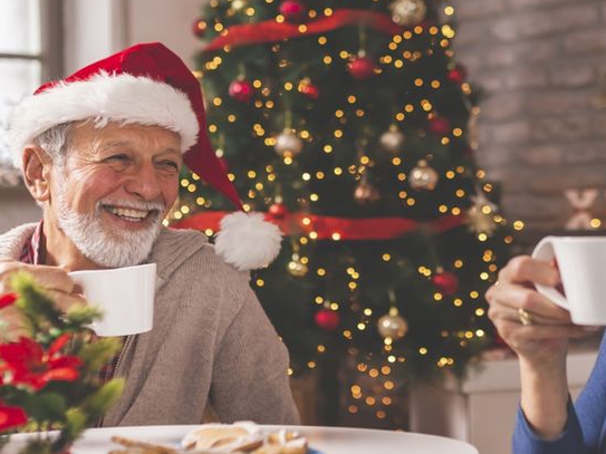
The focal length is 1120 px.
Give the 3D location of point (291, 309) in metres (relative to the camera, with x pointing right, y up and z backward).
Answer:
(-0.03, -0.24, -3.33)

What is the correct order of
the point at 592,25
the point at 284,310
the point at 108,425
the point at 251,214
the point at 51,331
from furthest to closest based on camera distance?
the point at 592,25
the point at 284,310
the point at 251,214
the point at 108,425
the point at 51,331

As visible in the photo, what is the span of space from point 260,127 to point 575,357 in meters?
1.22

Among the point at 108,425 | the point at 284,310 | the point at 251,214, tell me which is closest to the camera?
the point at 108,425

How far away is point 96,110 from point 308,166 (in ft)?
5.14

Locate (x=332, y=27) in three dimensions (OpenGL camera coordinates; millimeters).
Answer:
(88, 599, -3369)

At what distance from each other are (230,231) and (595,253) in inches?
43.1

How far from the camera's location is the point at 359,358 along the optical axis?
3432 millimetres

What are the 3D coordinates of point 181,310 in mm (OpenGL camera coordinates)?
(-191, -132, -1805)

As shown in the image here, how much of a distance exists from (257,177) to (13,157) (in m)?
1.50

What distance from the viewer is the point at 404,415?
3.75 meters

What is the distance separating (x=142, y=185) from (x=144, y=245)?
3.8 inches

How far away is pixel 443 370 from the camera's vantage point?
338 centimetres

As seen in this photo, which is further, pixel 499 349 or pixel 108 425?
pixel 499 349

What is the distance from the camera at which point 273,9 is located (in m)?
3.50

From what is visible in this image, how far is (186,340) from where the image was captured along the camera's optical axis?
1791 mm

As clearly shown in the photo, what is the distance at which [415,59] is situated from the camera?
349cm

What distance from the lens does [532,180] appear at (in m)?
4.29

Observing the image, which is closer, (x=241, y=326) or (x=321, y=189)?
(x=241, y=326)

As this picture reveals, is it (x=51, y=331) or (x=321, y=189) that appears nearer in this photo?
(x=51, y=331)

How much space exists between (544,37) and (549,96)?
0.75 feet

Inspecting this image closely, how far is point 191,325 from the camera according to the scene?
70.8 inches

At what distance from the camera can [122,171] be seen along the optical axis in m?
1.83
